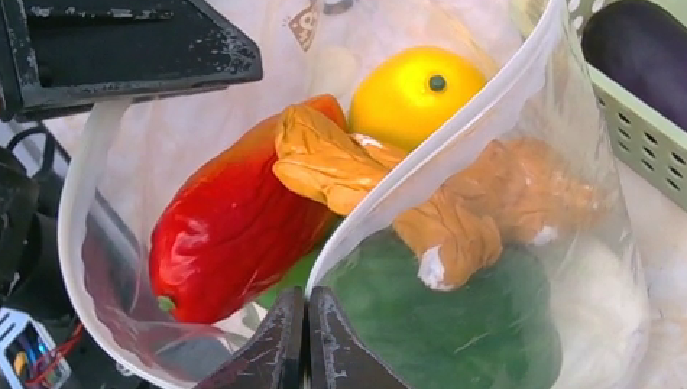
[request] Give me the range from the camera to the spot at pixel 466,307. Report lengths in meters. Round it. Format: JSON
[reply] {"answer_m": 0.17}
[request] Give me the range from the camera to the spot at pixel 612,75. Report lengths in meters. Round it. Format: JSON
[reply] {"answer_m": 0.31}
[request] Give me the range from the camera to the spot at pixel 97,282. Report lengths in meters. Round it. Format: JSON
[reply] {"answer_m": 0.18}
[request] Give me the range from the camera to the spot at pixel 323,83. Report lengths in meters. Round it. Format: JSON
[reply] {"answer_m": 0.25}
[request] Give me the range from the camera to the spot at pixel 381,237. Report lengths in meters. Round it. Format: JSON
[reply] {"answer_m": 0.14}
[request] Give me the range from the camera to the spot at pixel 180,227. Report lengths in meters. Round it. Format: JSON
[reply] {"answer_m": 0.21}
